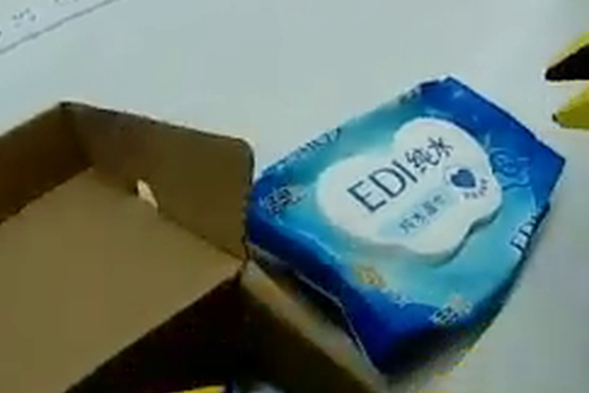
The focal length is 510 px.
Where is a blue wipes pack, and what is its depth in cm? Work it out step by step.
Pixel: (408, 212)
Endpoints: (331, 132), (504, 295)
Size in pixels = sqrt((504 - 331)^2 + (295 - 132)^2) = 238 px
True size ≈ 12.1 cm
Distance = focal length * true size / size in pixels = 510 * 12.1 / 238 = 25.9 cm
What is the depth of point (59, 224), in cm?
21.2
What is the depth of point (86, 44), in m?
0.35
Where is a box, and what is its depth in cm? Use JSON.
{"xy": [64, 277], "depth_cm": 17.3}
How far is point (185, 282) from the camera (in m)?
0.15
